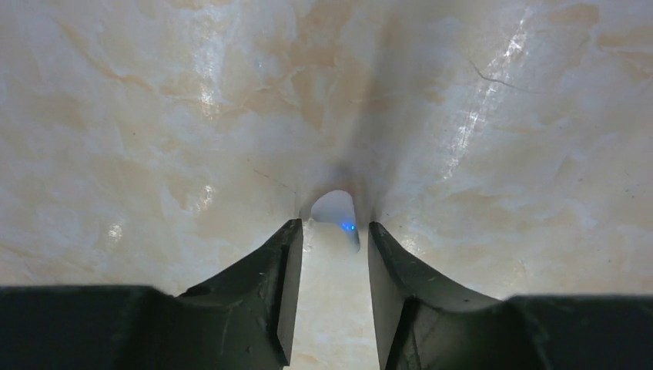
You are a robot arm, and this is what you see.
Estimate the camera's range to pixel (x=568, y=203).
approx. 13.5 cm
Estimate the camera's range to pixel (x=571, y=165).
approx. 12.5 cm
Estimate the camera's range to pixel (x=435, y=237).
approx. 15.2 cm
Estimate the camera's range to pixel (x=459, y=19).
approx. 10.2 cm
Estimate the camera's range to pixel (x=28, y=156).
approx. 15.0 cm
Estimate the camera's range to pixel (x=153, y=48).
approx. 11.6 cm
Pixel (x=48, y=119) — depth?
approx. 13.7 cm
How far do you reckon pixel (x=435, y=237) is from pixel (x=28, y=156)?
approx. 18.9 cm
